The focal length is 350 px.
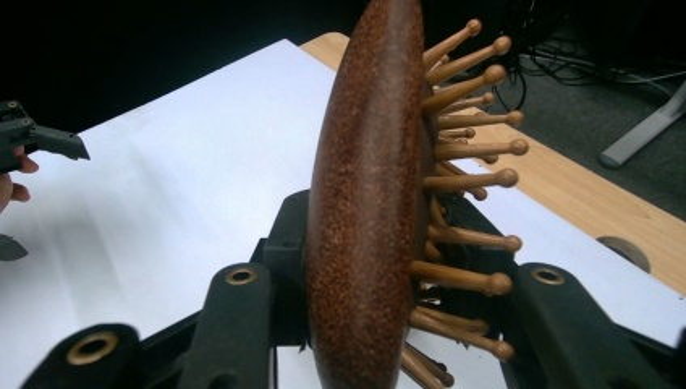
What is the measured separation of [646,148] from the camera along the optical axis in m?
1.232

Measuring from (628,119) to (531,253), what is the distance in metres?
1.415

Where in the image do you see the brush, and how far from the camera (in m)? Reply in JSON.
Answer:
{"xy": [368, 201], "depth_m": 0.061}

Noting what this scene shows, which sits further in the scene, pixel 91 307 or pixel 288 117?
pixel 288 117

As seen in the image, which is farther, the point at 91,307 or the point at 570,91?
the point at 570,91

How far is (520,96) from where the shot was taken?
1.456 metres

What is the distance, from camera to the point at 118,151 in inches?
17.72

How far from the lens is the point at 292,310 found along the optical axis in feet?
0.252

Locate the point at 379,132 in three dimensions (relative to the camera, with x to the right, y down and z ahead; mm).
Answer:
(7, -11, 62)

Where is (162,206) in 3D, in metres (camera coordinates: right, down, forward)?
(-0.199, 0.012, 0.389)

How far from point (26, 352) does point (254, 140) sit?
11.67 inches

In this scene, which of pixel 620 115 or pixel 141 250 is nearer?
pixel 141 250

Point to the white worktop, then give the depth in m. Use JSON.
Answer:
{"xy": [162, 177], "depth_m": 0.416}

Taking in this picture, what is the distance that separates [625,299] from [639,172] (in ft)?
3.896

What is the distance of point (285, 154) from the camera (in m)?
0.422

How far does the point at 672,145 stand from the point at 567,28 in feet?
2.639

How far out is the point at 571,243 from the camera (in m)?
0.316

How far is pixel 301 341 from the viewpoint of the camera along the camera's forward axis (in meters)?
0.079

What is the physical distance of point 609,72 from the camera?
4.826 ft
